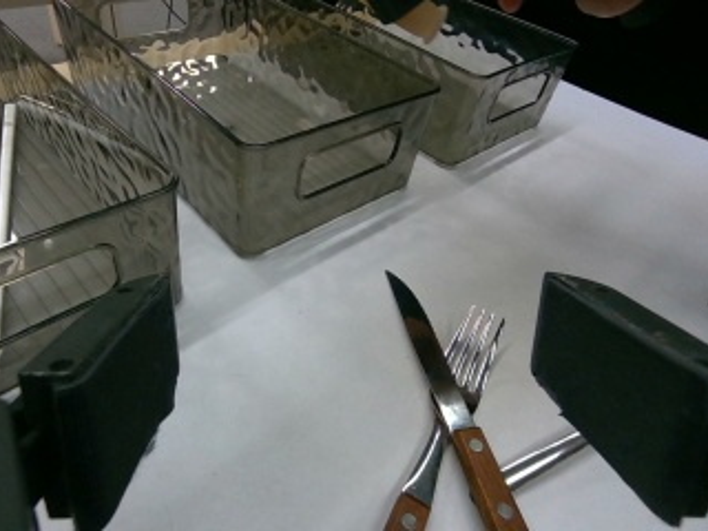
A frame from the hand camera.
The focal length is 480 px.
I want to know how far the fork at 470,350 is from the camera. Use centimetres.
26.0 centimetres
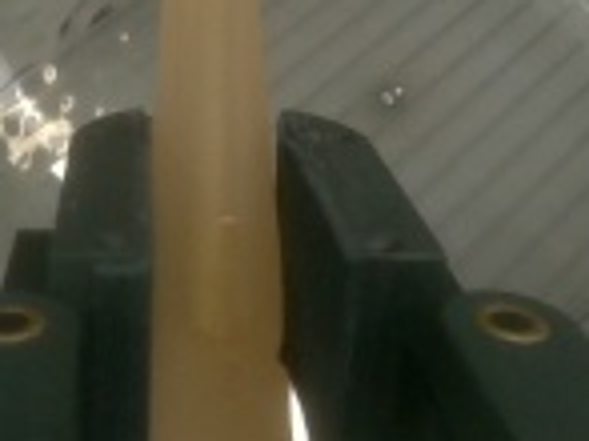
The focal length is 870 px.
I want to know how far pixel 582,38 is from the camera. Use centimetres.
28.4 centimetres
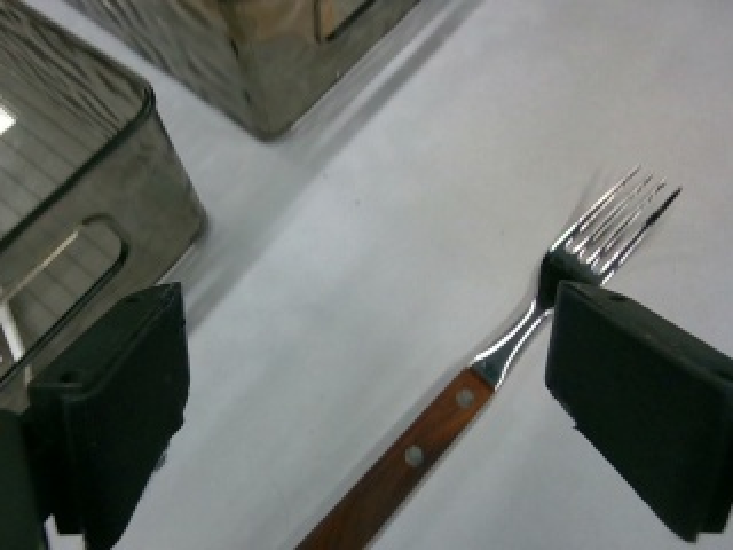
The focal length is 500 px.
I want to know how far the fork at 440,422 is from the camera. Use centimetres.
17.7 centimetres
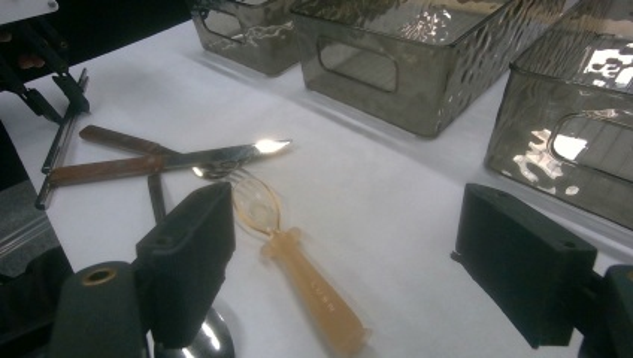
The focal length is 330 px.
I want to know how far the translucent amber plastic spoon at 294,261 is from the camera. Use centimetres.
19.0 centimetres
